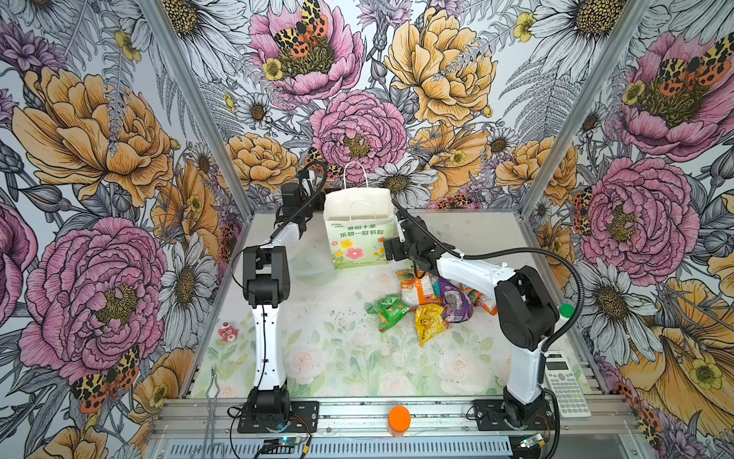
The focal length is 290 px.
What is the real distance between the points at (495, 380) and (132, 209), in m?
1.025
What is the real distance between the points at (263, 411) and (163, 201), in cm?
59.2
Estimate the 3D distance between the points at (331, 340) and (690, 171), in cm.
97.1
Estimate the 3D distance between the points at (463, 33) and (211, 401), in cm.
120.5
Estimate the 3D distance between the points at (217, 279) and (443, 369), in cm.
82.4
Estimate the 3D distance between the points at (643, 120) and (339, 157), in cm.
87.9
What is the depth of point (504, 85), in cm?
89.0
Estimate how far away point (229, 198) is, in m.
1.132
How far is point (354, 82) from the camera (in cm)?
87.8
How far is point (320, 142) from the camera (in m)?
1.033
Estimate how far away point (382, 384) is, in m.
0.815
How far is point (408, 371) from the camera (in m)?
0.830
